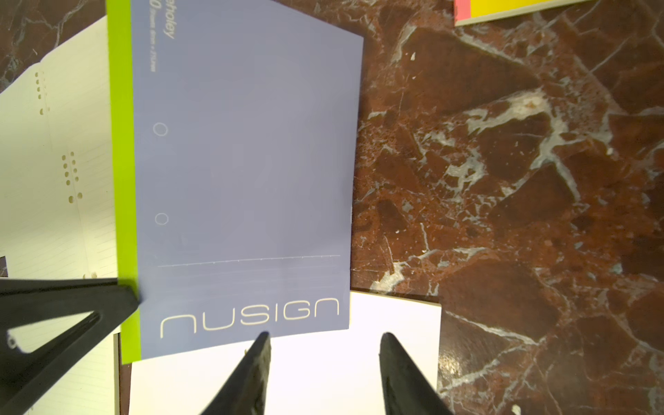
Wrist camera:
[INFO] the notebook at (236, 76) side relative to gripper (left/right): left
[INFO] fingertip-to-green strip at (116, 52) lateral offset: left: 0.108 m
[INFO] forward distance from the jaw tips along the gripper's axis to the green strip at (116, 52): 0.077 m
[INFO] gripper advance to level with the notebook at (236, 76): 0.097 m
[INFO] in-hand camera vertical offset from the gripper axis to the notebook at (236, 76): up: 0.091 m
